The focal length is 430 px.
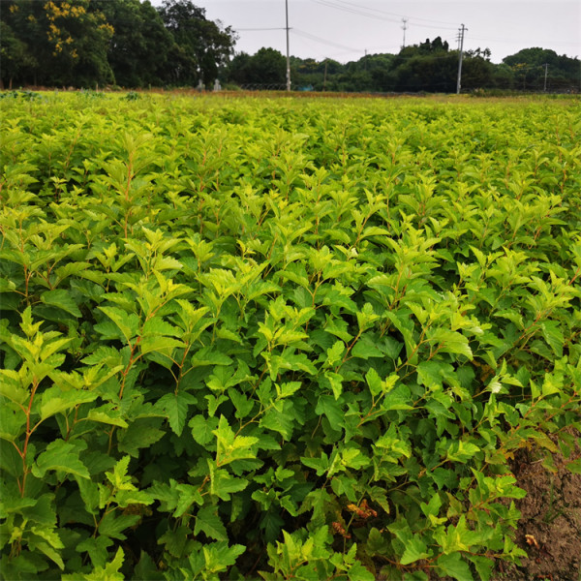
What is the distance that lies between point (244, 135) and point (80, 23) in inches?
1807

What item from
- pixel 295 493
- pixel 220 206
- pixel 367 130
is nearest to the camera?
pixel 295 493

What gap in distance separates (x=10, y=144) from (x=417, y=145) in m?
4.04

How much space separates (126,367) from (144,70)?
2454 inches

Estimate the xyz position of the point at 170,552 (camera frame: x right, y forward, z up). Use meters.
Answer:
(-0.40, 1.45, -0.88)

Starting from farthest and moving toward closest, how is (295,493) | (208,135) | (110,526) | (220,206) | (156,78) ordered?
1. (156,78)
2. (208,135)
3. (220,206)
4. (295,493)
5. (110,526)

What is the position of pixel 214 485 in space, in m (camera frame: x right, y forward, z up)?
(-0.24, 1.38, -0.63)

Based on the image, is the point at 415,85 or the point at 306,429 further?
the point at 415,85

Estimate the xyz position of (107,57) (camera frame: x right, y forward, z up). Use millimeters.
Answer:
(-21470, 50812, 27393)

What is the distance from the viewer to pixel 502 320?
2328 mm

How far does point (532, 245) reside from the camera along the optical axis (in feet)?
9.73

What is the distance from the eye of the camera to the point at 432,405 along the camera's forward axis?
1810 mm

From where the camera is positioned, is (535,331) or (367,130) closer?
(535,331)

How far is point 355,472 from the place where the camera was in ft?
6.26

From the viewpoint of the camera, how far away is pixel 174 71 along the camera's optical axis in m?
59.3

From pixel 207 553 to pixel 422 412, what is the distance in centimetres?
115

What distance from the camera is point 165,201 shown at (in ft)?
9.75

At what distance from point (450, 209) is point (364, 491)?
1.80 m

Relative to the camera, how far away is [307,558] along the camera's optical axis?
1430mm

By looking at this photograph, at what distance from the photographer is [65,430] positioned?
131cm

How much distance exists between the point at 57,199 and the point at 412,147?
3.79 m

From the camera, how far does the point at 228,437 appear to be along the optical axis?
141 cm

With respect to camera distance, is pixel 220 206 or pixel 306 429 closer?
pixel 306 429
